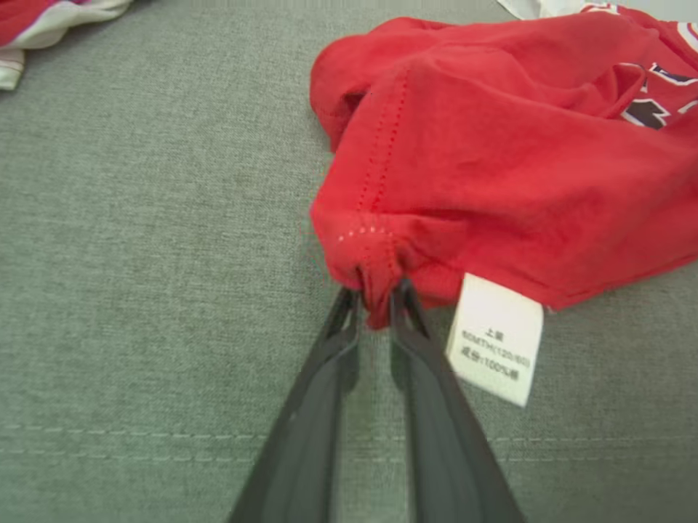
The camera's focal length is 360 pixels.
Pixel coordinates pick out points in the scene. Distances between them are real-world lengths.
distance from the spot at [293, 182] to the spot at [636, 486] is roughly 173 millimetres
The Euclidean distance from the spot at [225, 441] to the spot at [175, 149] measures 112 millimetres.
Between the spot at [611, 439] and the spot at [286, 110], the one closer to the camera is the spot at [611, 439].
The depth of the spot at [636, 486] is 112 millimetres.
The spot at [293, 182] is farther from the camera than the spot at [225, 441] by 40 millimetres.
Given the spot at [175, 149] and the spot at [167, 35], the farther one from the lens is the spot at [167, 35].
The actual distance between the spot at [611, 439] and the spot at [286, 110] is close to 190 millimetres.
